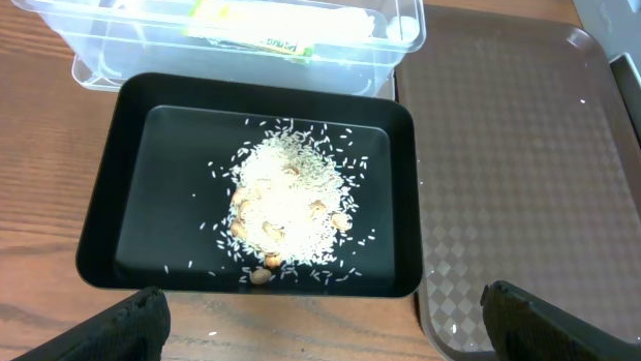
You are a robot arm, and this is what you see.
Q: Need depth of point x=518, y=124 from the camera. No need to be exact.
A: 40 centimetres
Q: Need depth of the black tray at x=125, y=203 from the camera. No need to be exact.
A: 30 centimetres
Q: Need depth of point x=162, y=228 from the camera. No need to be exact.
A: 30 centimetres
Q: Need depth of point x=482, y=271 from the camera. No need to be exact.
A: 33 centimetres
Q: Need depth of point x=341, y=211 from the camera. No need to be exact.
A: 33 centimetres
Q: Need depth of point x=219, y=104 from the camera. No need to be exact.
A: 33 centimetres
